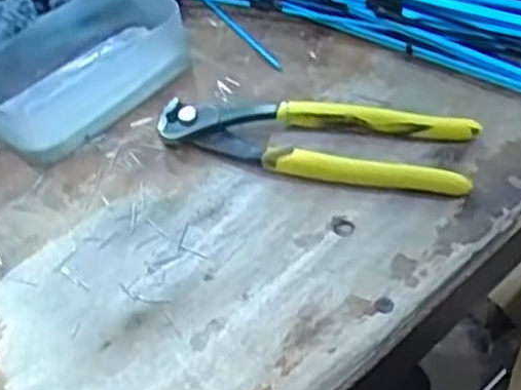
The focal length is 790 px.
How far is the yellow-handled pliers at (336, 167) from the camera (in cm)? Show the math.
Opposite edges: (163, 109), (468, 141)
Real size across the line of sight ~ 15.8 cm
Size in the image = sqrt((468 - 163)**2 + (141 - 109)**2) = 307 px
Depth = focal length * real size / size in the image = 790 * 15.8 / 307 = 40.7 cm
